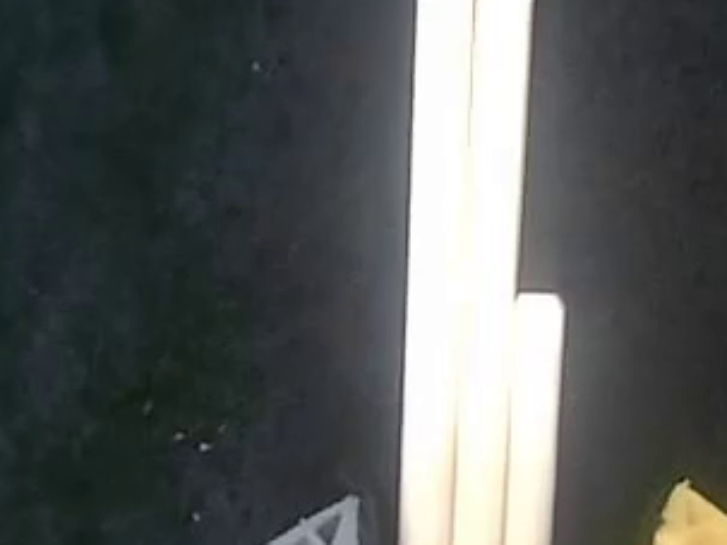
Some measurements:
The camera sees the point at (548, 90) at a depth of 11.8 cm.
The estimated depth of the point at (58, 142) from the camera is 11.8 cm.
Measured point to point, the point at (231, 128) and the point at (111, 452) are 3.7 cm apart.
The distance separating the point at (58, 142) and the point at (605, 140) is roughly 5.7 cm.
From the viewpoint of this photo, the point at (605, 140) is 11.9 cm away.
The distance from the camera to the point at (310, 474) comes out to 12.0 cm.
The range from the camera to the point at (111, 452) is 12.0 cm.
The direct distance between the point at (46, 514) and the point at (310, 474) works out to 2.8 cm.
